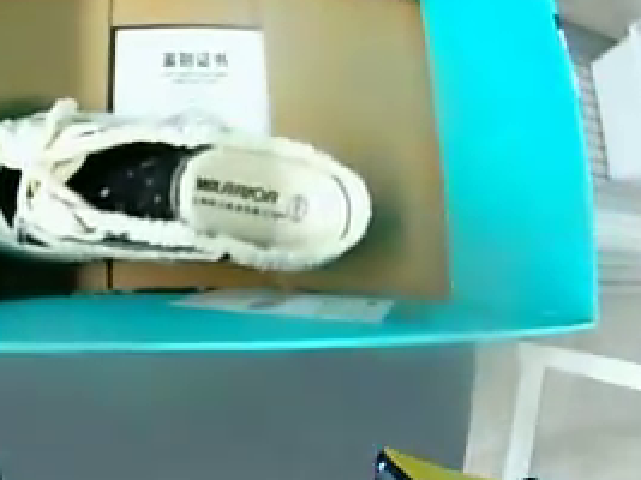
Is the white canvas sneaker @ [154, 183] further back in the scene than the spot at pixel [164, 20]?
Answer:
No
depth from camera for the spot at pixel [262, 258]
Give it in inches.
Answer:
10.9 in from the camera.
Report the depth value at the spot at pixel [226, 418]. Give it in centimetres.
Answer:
Around 33.6 cm.
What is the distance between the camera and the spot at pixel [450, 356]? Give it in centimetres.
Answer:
Roughly 38.4 cm from the viewpoint.
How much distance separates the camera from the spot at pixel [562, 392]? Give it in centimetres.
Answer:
I'd estimate 61.0 cm.
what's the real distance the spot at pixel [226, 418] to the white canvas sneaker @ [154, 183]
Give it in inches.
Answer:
My estimate is 6.9 in.
